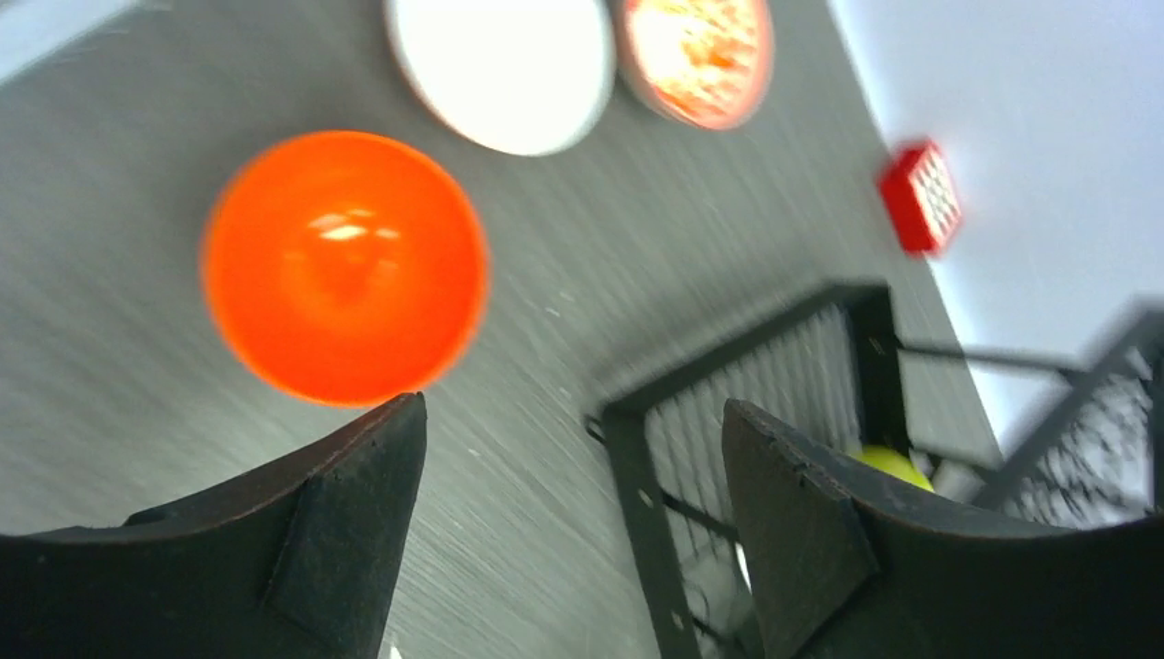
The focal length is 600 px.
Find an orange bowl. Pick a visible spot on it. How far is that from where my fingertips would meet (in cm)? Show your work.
Where the fingertips would meet: pixel (571, 404), depth ≈ 14.9 cm
Orange bowl: pixel (345, 254), depth ≈ 28.0 cm
Forward = object depth − fingertip depth = 28.0 − 14.9 = 13.1 cm
Right of the fingertips ≈ -11.0 cm
Down from the fingertips ≈ -5.5 cm
Total distance = √(forward² + right² + down²) = √(13.1² + (-11.0)² + (-5.5)²) = 18.0 cm
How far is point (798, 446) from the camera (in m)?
0.101
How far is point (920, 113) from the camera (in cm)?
56.3
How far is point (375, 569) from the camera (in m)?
0.111
